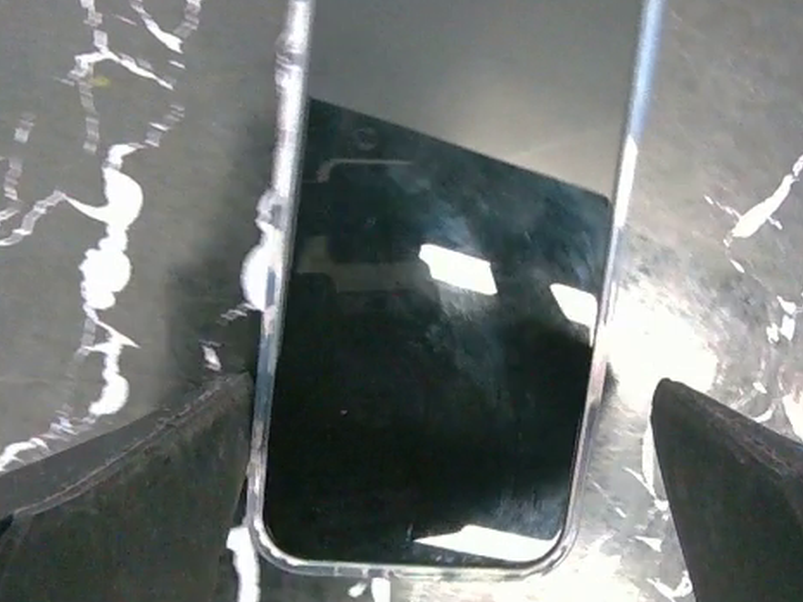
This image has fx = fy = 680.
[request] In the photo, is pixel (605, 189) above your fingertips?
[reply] Yes.
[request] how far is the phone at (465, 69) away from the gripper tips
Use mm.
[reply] 71 millimetres.
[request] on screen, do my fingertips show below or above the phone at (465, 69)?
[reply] Below.
